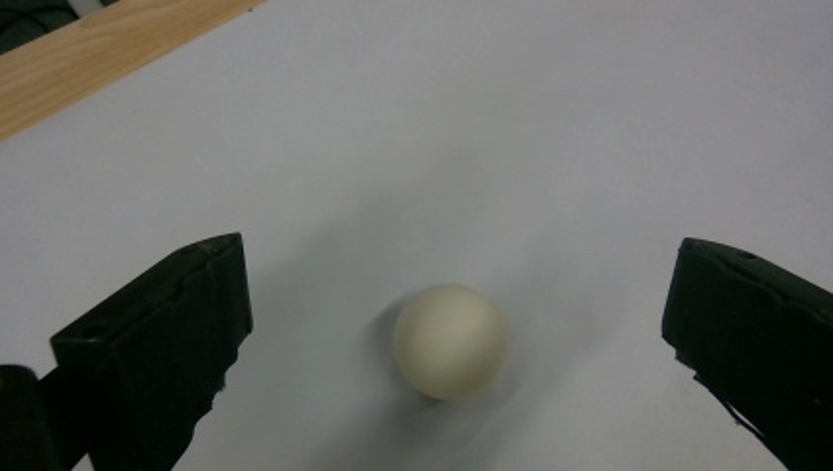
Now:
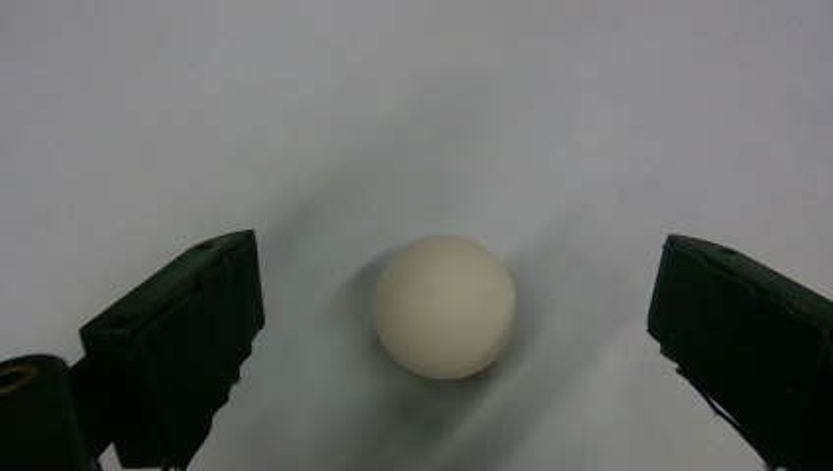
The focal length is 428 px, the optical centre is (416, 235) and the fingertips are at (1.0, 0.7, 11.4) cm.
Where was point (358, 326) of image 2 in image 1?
[379, 362]
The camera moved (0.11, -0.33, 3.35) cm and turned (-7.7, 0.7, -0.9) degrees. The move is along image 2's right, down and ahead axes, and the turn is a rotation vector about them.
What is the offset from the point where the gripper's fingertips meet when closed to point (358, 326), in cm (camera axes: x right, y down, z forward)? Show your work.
In image 1: (379, 362)
Lens distortion: small
Corrected for the turn = (379, 362) rotated by (7.7, -0.7, 0.9) degrees = (373, 301)
Shift in y = 301 - 326 = -25 px
Pixels from centre = 301 - 235 = 66 px
Depth = (focal length · move down - pixels from centre · move ahead) / shift = (428 · (-0.33) - 66 · 3.35) / (-25) = (-141.24 - 221.1) / (-25) = -362.34 / (-25) = 14.5 cm
Right of the camera = (x - centre x) · depth / focal length = (358 - 416) · 14.5 / 428 = -2.0 cm
Down from the camera = (y - centre y) · depth / focal length = (326 - 235) · 14.5 / 428 = 3.1 cm
From the fingertips = (right, down, depth) - fingertips = (-2.0, 3.1, 14.5) - (1.0, 0.7, 11.4) = (-3.0, 2.4, 3.1) cm
Between the fingers? no
